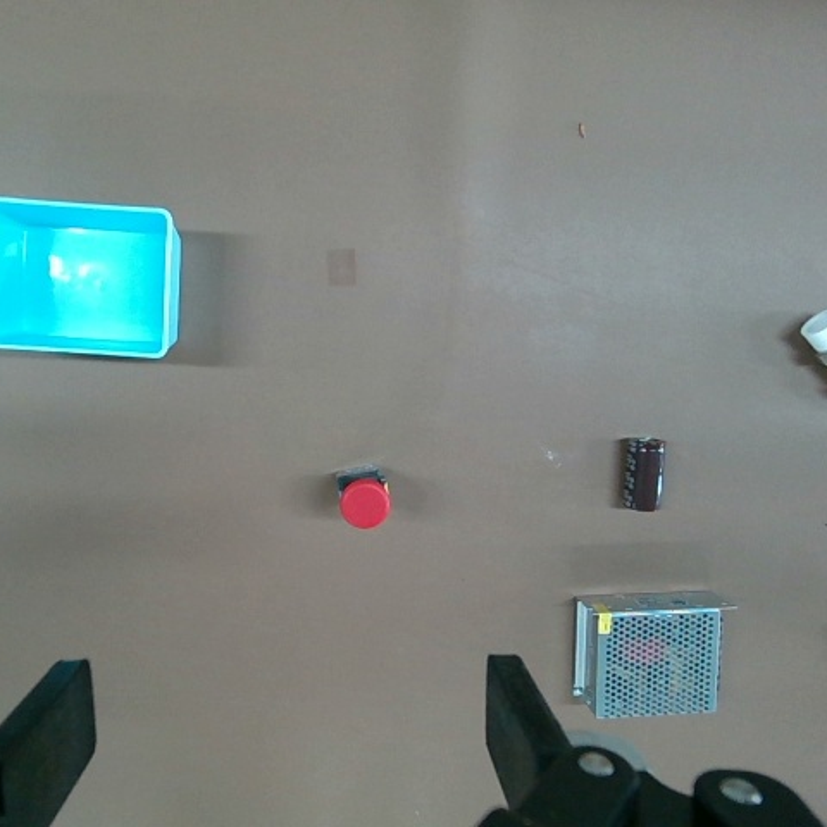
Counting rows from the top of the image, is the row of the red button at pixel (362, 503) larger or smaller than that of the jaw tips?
smaller

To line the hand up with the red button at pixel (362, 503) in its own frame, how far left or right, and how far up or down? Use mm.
right by 30mm; down by 32mm

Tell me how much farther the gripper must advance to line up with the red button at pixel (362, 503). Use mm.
about 346mm

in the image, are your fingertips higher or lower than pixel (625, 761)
higher

